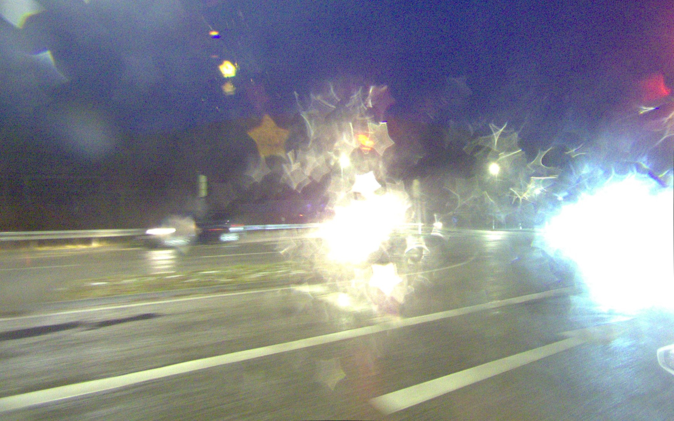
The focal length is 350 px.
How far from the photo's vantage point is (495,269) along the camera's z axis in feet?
28.0

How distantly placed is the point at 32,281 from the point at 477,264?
32.6 feet

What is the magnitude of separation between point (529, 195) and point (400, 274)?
34.1 meters

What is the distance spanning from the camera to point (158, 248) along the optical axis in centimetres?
1277

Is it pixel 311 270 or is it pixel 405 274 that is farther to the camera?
pixel 405 274

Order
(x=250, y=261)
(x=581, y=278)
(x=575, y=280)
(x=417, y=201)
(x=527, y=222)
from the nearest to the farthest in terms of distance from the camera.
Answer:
1. (x=575, y=280)
2. (x=581, y=278)
3. (x=250, y=261)
4. (x=417, y=201)
5. (x=527, y=222)

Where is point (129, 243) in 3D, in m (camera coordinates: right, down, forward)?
(-9.60, 1.32, 15.81)

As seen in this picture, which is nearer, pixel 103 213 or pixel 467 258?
pixel 467 258

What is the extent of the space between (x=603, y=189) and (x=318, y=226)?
2872 centimetres

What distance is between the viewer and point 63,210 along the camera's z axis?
733 inches

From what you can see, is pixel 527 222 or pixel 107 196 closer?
pixel 107 196

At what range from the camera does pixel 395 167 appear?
23133 mm

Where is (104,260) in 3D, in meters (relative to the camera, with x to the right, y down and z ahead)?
(-6.76, 1.31, 9.92)

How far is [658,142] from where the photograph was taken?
20311mm

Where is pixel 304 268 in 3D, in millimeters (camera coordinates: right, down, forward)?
(-804, 1217, 7876)

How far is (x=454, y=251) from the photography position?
478 inches

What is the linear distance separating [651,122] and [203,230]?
25760 millimetres

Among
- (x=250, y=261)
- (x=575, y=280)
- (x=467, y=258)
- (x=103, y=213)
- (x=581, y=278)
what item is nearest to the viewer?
(x=575, y=280)

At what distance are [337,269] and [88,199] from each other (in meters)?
22.9

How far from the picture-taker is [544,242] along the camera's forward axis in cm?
1596

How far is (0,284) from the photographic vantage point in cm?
608

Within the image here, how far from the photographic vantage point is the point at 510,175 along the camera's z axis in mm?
37268

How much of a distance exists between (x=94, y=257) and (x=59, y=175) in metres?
54.9
